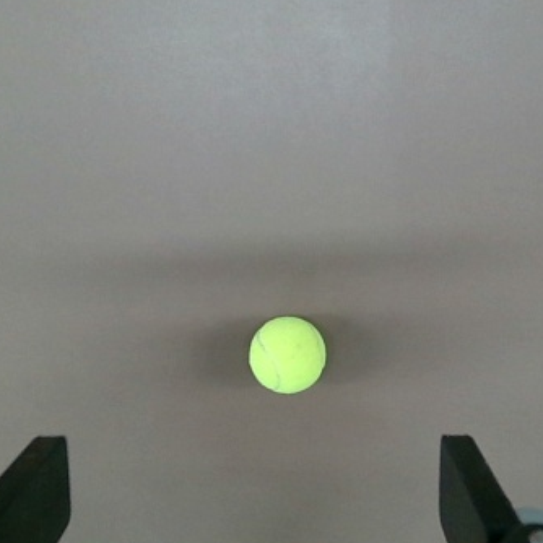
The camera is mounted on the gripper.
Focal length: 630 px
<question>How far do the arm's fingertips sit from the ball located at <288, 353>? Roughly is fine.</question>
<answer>35 centimetres</answer>
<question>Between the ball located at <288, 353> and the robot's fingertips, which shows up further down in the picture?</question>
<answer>the robot's fingertips</answer>
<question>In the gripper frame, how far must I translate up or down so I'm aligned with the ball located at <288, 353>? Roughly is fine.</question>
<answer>8 centimetres down</answer>
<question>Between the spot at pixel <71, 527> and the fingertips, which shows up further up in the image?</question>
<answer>the fingertips</answer>
